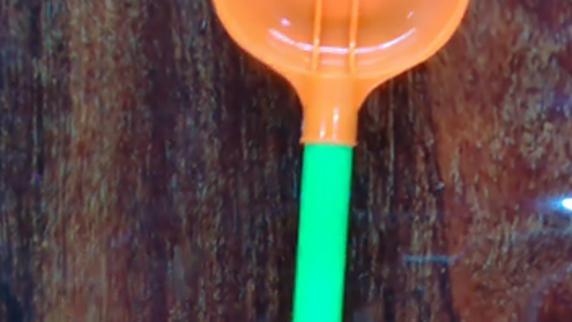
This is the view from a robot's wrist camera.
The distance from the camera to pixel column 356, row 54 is 0.30 m.
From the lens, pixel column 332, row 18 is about 0.31 m away.
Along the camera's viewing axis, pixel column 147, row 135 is 0.32 m out.
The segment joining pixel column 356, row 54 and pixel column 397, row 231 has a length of 0.08 m.
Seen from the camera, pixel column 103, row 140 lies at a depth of 0.32 m.
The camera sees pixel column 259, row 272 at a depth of 0.32 m.
